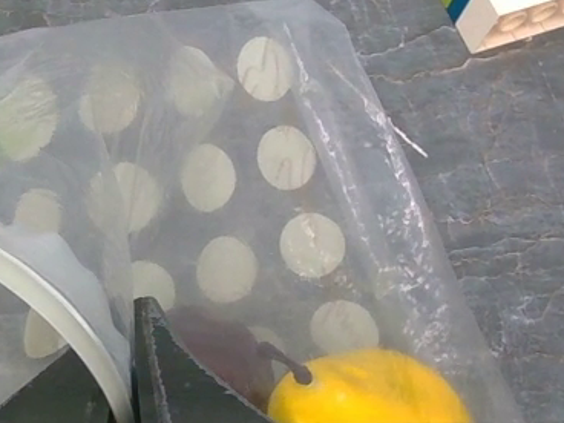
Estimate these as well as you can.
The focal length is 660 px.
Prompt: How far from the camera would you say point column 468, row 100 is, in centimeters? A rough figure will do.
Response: 35 centimeters.

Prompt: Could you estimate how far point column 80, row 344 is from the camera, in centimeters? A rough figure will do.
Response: 10 centimeters.

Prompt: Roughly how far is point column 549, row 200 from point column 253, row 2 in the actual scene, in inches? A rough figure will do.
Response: 7 inches.

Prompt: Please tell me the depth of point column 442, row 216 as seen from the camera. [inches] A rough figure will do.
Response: 13 inches.

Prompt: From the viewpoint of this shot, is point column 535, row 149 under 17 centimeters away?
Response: No.

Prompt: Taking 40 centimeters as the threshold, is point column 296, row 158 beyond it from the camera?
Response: No.

